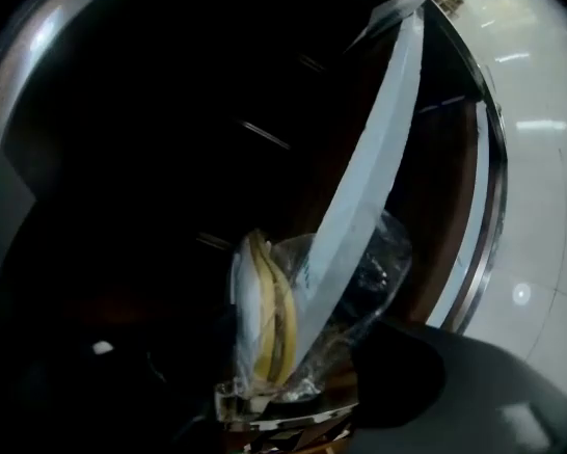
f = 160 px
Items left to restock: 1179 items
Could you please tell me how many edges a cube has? A cube has twelve edges.
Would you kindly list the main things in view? Clear bag, yellow and white item, pale strips, dark brown surfaces, pale floor
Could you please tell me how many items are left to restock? 1179 items
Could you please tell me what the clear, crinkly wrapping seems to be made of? Thin plastic
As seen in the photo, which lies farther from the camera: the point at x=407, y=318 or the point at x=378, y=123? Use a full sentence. Depth comparison of the point at x=407, y=318 and the point at x=378, y=123: the farther is the point at x=407, y=318.
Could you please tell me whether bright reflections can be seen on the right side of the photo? Yes, there are bright reflections on the right side.
